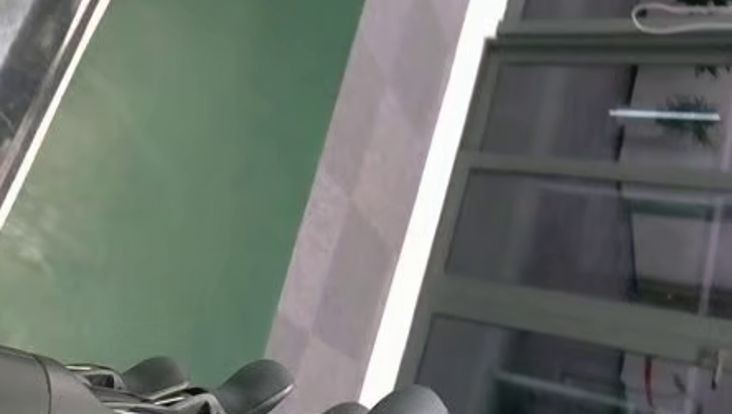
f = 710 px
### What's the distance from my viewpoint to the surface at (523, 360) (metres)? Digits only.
2.835

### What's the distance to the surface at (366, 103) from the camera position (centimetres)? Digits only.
238.1

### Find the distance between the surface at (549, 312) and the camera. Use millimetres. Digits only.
2764

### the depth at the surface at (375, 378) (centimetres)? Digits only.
267.2

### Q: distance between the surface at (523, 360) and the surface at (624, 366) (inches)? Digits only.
13.7

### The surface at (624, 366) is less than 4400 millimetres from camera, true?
yes

